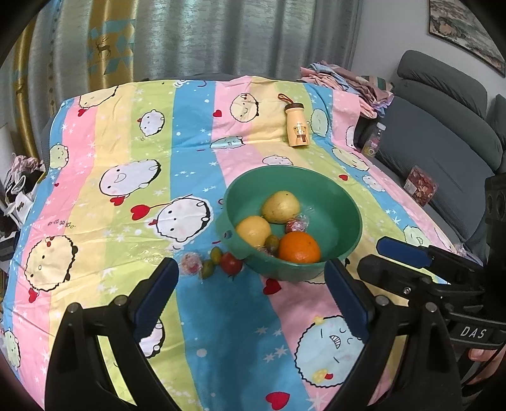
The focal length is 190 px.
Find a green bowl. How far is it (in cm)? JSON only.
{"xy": [334, 226], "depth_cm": 32.7}
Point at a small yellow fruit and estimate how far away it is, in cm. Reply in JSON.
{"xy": [253, 229], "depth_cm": 26.7}
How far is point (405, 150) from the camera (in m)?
0.578
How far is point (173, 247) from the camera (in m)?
0.280
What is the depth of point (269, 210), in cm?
31.8
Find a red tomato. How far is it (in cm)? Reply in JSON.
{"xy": [229, 263], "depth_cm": 24.8}
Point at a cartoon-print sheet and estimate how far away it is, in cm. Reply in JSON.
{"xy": [146, 159], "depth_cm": 47.0}
